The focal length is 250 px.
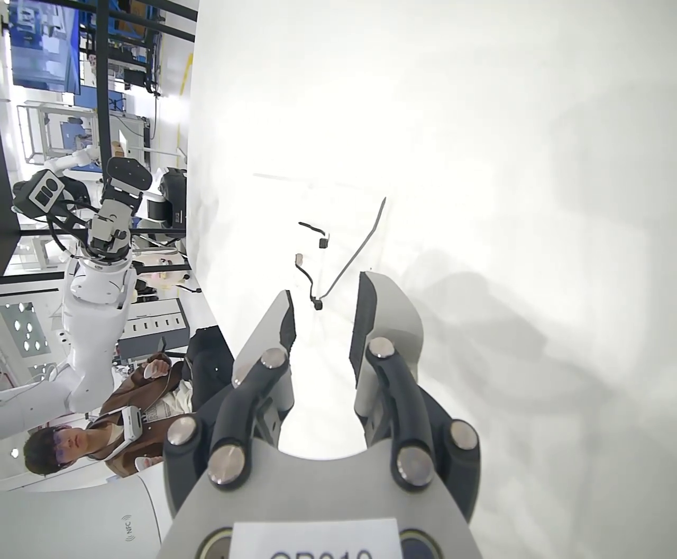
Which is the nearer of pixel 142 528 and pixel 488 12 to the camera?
pixel 488 12

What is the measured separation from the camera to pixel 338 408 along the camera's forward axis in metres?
0.21

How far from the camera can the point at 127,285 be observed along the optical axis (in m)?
0.47

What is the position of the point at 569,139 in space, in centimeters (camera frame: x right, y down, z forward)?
(8.5, -4.9, 8.4)

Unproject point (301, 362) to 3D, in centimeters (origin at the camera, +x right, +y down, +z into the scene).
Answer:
(-3.1, 8.4, 24.4)

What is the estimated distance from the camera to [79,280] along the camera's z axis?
41.9 centimetres

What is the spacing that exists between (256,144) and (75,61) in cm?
430.1

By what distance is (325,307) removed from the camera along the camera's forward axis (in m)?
0.20

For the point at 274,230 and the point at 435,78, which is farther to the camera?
the point at 274,230

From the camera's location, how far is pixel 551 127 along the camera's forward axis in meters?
0.09

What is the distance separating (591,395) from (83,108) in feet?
15.34

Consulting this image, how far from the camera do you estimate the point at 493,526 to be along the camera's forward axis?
0.390 feet

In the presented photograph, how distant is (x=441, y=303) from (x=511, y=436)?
0.218 ft

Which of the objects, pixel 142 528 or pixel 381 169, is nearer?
pixel 381 169

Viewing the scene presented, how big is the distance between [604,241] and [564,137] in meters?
0.04

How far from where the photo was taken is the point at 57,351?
3.36m

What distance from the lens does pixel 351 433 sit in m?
0.20

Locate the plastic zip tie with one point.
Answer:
(353, 258)
